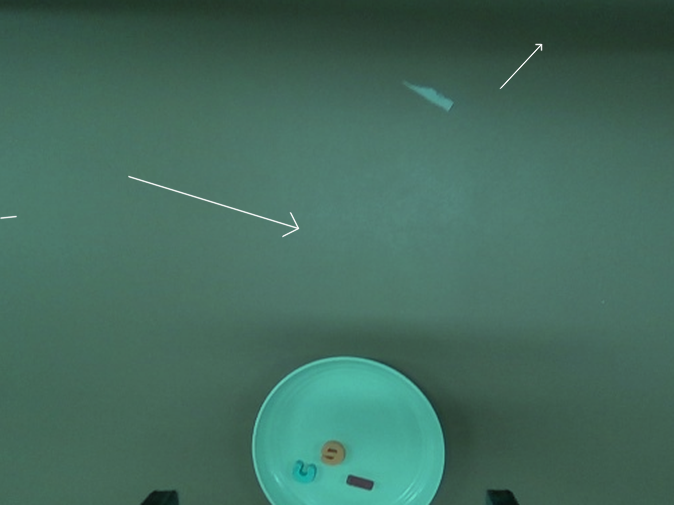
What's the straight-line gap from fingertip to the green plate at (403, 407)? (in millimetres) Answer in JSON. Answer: {"answer_mm": 379}
